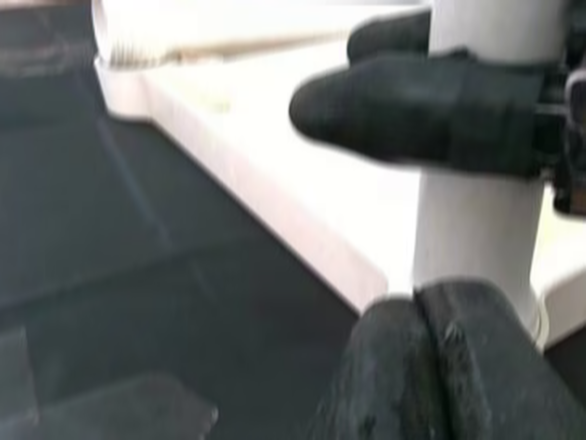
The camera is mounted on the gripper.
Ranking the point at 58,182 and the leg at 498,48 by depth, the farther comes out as the point at 58,182.
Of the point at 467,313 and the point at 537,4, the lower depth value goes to the point at 467,313.
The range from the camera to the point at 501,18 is 138 mm.
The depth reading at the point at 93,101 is 464 mm.
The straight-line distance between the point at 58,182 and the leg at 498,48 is 283 mm.
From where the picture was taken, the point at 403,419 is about 63 mm away.
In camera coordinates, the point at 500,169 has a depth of 139 mm.
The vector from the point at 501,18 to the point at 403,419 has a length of 104 mm.
